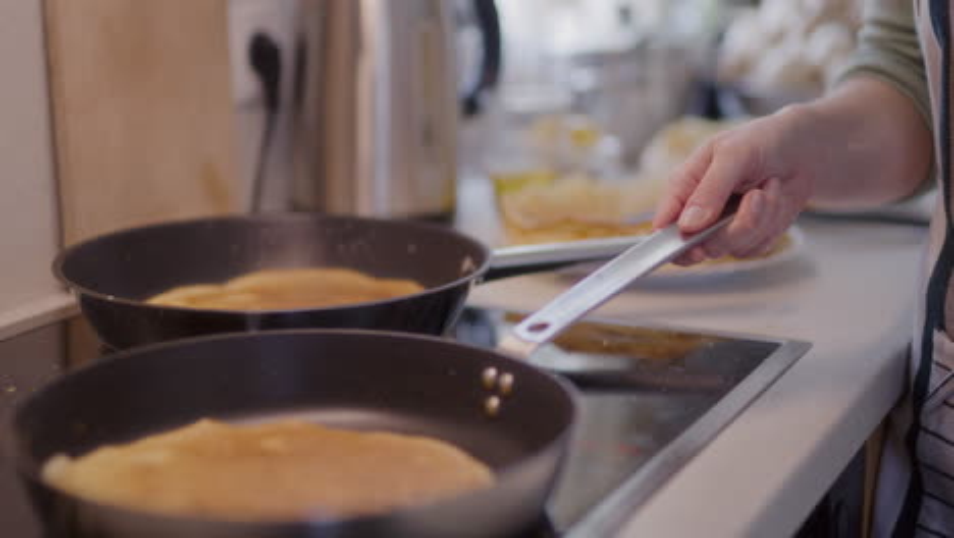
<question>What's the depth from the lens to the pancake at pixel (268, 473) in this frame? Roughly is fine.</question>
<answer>816mm</answer>
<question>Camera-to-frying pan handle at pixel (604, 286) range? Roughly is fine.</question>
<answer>978mm</answer>
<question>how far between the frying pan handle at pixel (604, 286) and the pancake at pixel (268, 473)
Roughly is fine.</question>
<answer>252mm</answer>
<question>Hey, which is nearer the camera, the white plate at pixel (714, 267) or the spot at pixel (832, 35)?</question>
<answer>the white plate at pixel (714, 267)</answer>
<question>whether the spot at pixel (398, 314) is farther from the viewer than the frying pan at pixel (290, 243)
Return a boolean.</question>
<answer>false</answer>
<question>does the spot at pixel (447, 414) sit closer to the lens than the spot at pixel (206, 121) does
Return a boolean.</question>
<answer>true</answer>
